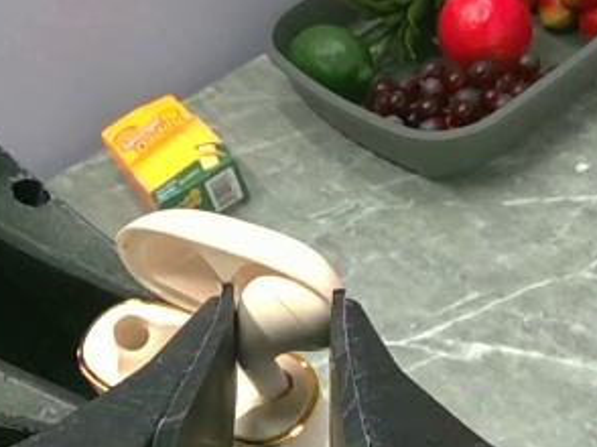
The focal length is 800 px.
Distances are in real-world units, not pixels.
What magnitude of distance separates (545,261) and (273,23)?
1.059ft

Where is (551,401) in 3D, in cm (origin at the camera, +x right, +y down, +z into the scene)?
(15.5, 10.9, 48.7)

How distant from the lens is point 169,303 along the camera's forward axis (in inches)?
6.97

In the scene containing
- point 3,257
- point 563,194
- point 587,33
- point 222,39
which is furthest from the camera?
point 222,39

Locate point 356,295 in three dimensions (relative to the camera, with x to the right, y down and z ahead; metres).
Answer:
(0.042, 0.052, 0.573)

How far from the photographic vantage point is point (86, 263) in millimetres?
189

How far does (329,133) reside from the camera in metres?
0.695

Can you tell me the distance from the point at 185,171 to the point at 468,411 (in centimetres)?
28.3

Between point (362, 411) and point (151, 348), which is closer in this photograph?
point (362, 411)

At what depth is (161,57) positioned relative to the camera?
2.544 feet

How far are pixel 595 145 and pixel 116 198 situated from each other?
1.315 ft

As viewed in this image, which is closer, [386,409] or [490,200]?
[386,409]

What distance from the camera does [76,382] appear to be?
22.3 cm

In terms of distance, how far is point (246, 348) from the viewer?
150mm

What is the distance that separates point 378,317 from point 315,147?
190 millimetres

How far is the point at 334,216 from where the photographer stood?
0.629 m

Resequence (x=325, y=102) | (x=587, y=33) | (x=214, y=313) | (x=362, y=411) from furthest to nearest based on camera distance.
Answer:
(x=587, y=33) → (x=325, y=102) → (x=214, y=313) → (x=362, y=411)

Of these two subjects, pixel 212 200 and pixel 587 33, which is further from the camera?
pixel 587 33

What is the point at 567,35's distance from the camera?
708mm

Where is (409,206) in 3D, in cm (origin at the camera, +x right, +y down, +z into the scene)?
(8.6, -1.3, 61.9)

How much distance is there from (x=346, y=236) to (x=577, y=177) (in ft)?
0.594

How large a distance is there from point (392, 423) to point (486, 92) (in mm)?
562

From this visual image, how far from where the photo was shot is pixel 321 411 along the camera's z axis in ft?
0.546
